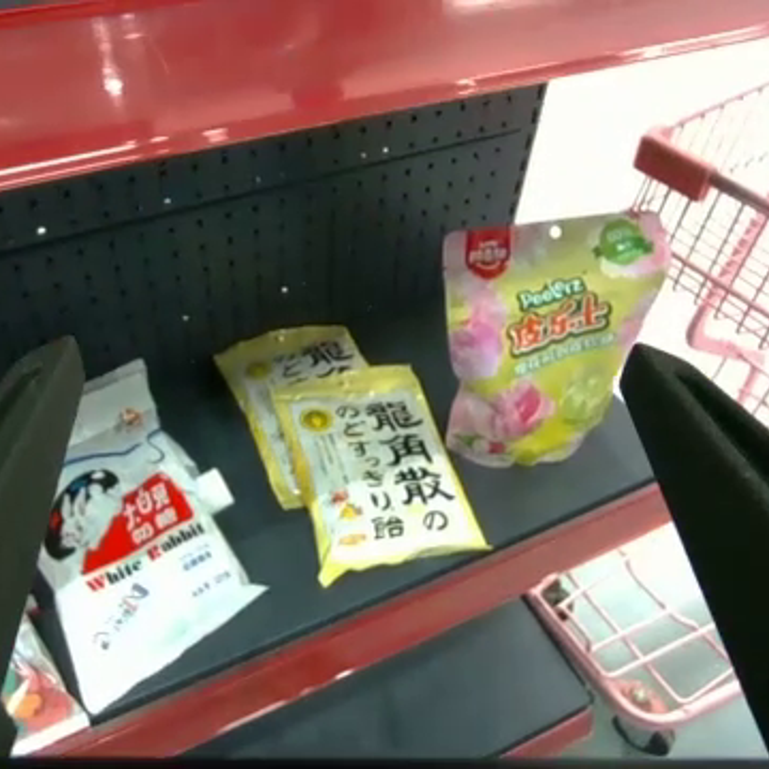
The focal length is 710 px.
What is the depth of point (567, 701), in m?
0.853
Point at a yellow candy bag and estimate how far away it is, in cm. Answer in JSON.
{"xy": [370, 458], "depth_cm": 56.8}
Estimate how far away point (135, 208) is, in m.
0.555
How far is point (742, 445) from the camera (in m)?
0.107
